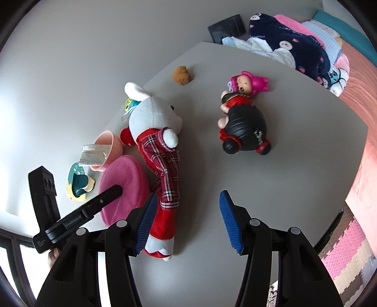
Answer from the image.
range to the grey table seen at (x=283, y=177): 16 cm
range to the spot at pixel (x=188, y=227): 18 cm
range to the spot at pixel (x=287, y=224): 13 cm
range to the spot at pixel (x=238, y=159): 19 cm
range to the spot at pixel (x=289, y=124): 17 cm
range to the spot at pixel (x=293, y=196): 14 cm
